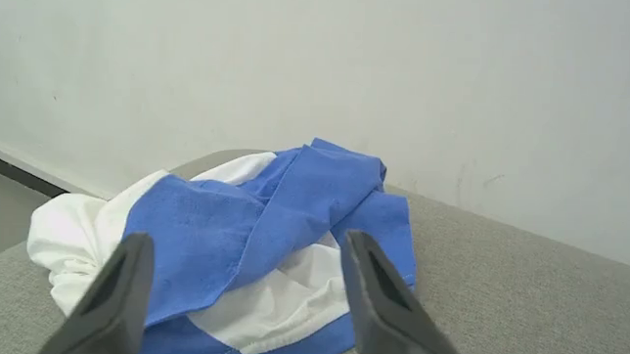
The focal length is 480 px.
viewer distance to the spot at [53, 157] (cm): 109.4
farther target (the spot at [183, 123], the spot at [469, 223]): spot at [183, 123]
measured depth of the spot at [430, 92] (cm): 65.4
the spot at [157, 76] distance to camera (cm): 85.5
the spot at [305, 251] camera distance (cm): 33.2
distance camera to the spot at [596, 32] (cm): 55.1
